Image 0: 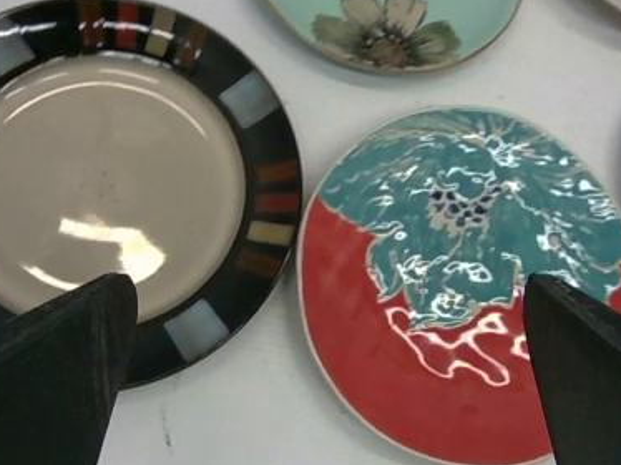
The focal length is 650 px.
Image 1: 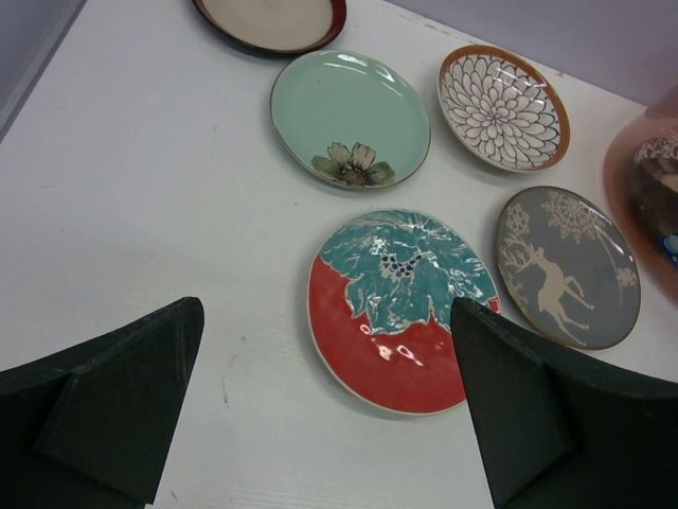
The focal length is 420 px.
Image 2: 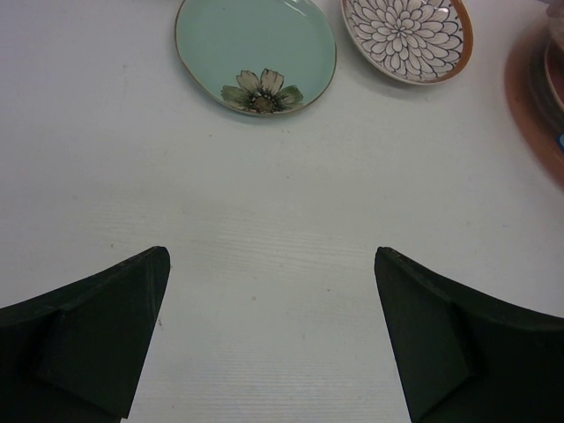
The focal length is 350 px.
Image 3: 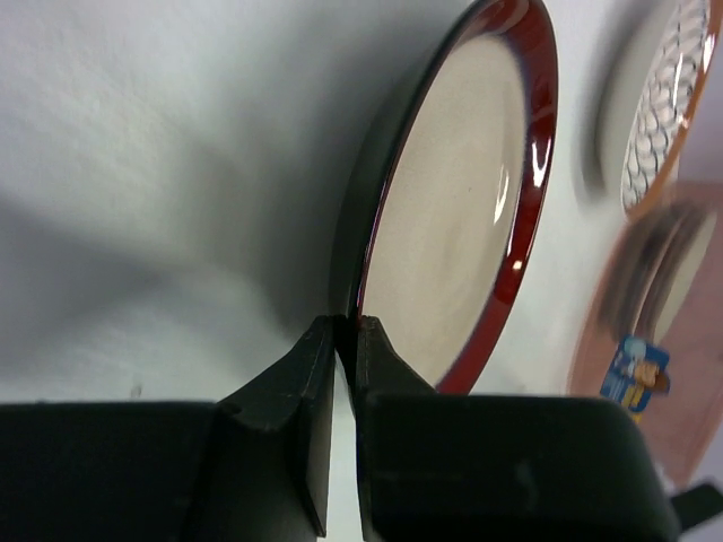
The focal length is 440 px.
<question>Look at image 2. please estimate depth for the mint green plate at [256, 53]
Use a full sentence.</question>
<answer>The estimated depth of the mint green plate at [256, 53] from the camera is 41.8 centimetres.</answer>
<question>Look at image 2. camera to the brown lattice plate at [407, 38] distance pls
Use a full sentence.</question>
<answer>In camera coordinates, the brown lattice plate at [407, 38] has a depth of 48.6 centimetres.</answer>
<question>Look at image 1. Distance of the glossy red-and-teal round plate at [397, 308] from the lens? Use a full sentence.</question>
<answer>Looking through the camera, the glossy red-and-teal round plate at [397, 308] is about 42.4 centimetres away.</answer>
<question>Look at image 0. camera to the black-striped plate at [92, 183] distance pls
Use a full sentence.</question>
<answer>The camera sees the black-striped plate at [92, 183] at a depth of 37.2 centimetres.</answer>
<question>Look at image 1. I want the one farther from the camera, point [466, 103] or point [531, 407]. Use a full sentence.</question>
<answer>Of point [466, 103] and point [531, 407], the one sitting further away is point [466, 103].</answer>
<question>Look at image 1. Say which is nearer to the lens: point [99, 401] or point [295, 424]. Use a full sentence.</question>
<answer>Between point [295, 424] and point [99, 401], the nearer to the camera turns out to be point [99, 401].</answer>
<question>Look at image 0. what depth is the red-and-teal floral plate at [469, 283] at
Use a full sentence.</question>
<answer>The range from the camera to the red-and-teal floral plate at [469, 283] is 38.2 centimetres.</answer>
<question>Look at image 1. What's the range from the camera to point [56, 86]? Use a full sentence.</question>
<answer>Along the camera's viewing axis, point [56, 86] is 41.2 centimetres out.</answer>
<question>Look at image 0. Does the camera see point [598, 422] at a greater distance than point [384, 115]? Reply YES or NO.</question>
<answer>NO</answer>
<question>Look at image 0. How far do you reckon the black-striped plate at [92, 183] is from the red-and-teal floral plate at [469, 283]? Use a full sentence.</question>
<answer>In the real scene, the black-striped plate at [92, 183] and the red-and-teal floral plate at [469, 283] are separated by 22.5 centimetres, point to point.</answer>
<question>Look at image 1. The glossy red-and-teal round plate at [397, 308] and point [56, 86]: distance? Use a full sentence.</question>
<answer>The actual distance between the glossy red-and-teal round plate at [397, 308] and point [56, 86] is close to 41.2 centimetres.</answer>
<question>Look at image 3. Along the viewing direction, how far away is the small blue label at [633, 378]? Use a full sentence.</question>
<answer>The depth of the small blue label at [633, 378] is 51.2 centimetres.</answer>
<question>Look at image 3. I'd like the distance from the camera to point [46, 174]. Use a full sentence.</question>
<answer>Point [46, 174] has a depth from the camera of 10.7 centimetres.</answer>
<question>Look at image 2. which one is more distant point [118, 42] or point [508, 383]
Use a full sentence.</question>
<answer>When point [118, 42] and point [508, 383] are compared by camera distance, the farther is point [118, 42].</answer>
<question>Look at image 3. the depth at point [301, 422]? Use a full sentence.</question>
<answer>Measured from the camera, point [301, 422] is 7.0 centimetres away.</answer>
